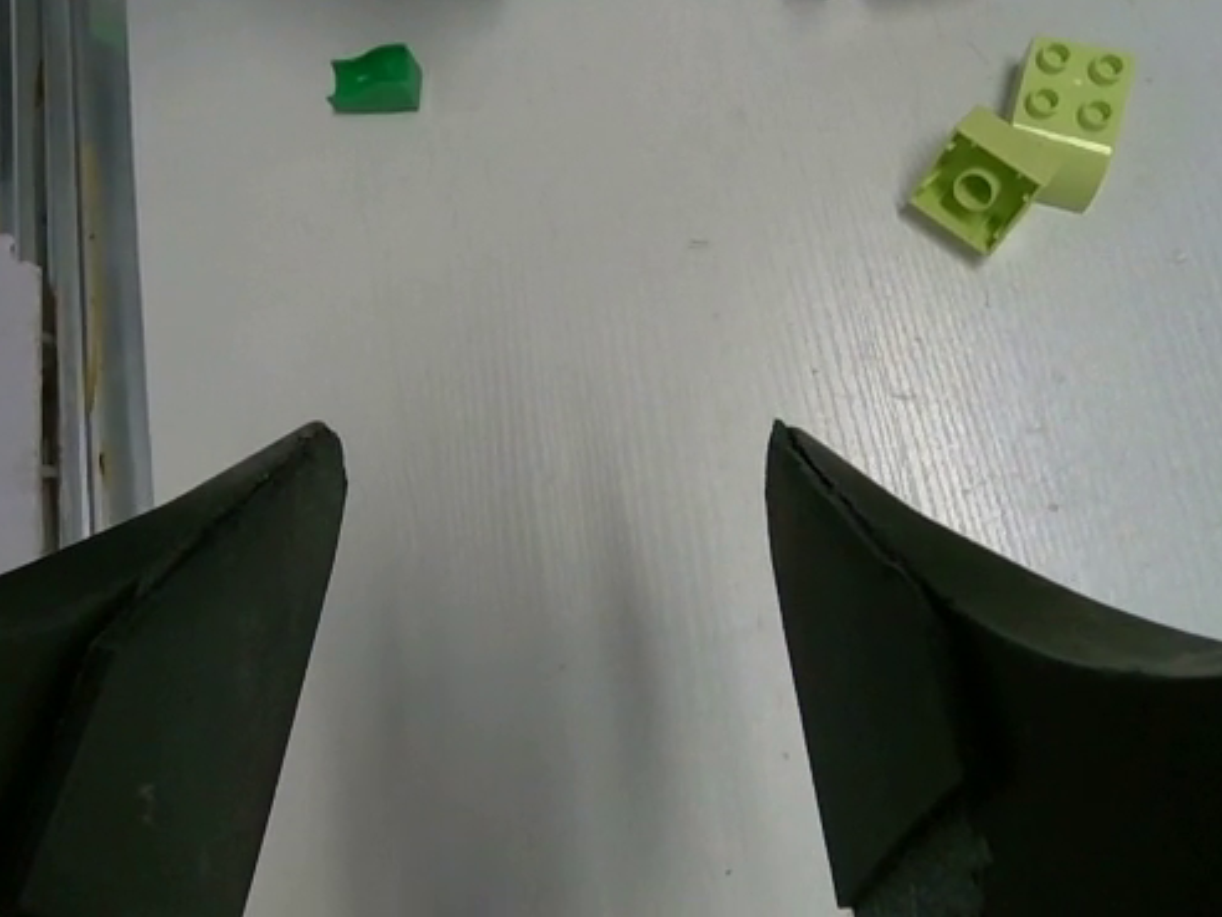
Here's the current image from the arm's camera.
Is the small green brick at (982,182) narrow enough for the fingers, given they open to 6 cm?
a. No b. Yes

b. Yes

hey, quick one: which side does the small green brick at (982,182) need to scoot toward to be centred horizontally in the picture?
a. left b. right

a. left

